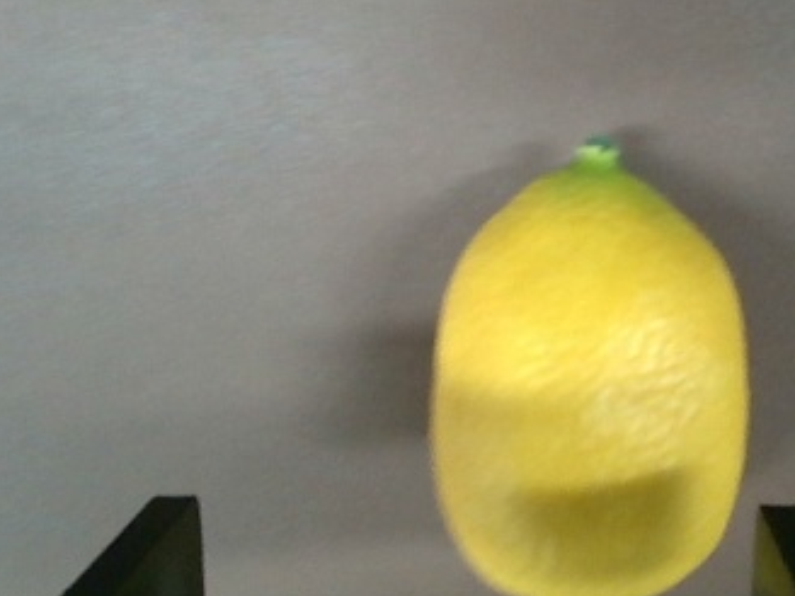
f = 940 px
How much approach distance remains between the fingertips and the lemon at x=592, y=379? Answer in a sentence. The forward distance from the fingertips along the gripper's pointing direction to the lemon at x=592, y=379 is 0.6 cm.
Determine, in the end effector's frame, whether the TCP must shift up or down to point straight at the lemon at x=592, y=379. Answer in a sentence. To aim directly at the lemon at x=592, y=379, the end effector must shift, in its own frame, up.
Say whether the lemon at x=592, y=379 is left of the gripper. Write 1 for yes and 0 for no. 0
